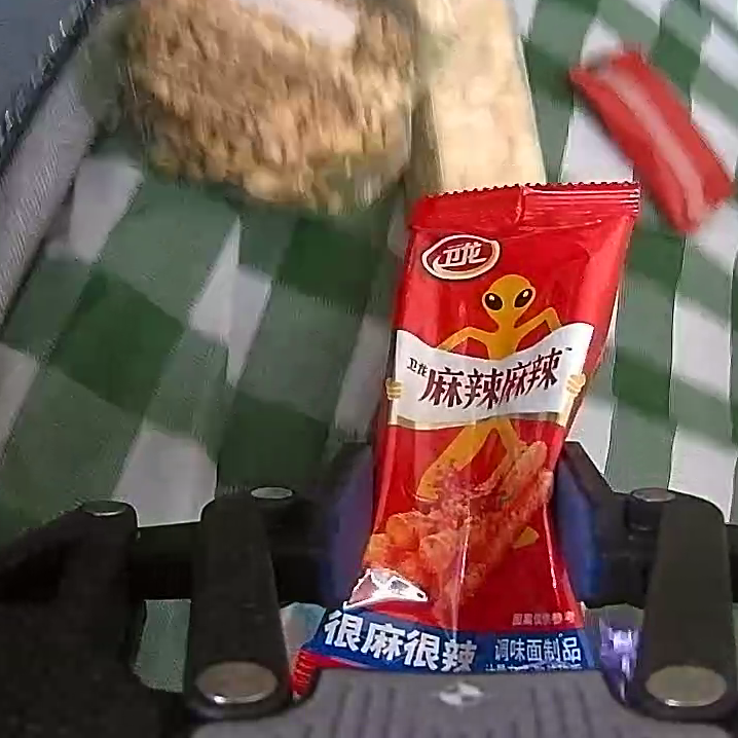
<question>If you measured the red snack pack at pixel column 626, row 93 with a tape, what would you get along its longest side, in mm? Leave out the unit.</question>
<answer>81</answer>
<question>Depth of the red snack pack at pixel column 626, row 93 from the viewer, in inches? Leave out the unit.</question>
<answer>12.3</answer>
